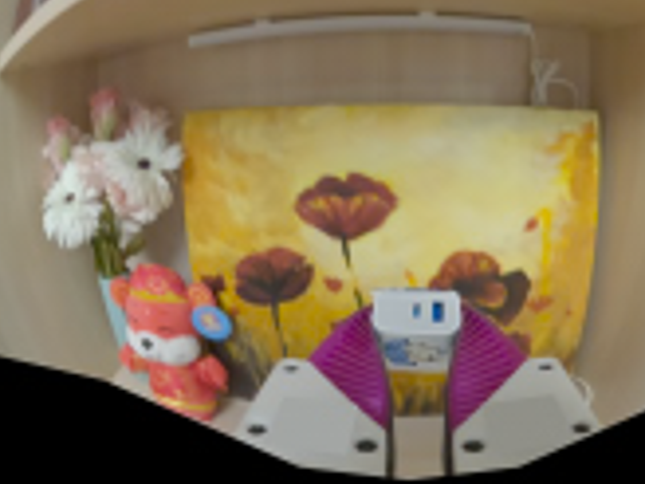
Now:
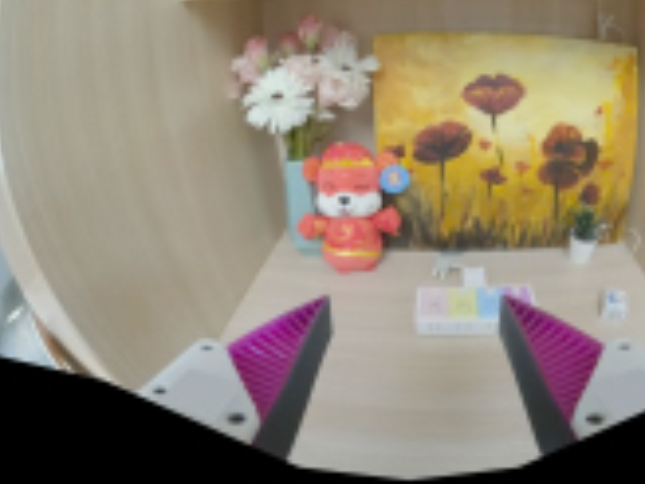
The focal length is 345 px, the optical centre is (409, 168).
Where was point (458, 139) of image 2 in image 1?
[293, 275]
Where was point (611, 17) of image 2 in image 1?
[554, 66]
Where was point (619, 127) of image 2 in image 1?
[565, 246]
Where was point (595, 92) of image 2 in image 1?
[525, 193]
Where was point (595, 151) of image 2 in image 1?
[523, 287]
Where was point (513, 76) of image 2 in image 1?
[377, 177]
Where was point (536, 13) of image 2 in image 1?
[427, 67]
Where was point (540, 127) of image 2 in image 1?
[426, 259]
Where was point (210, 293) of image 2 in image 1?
hidden
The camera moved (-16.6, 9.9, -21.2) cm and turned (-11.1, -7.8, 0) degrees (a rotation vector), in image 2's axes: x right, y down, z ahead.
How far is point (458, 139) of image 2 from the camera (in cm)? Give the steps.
Match in image 1: (293, 275)
Lens distortion: too large to triangulate
Depth by eye ~ 60.7 cm
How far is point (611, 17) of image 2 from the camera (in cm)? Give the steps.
Match in image 1: (554, 66)
Lens distortion: too large to triangulate
Depth by eye ~ 53.6 cm
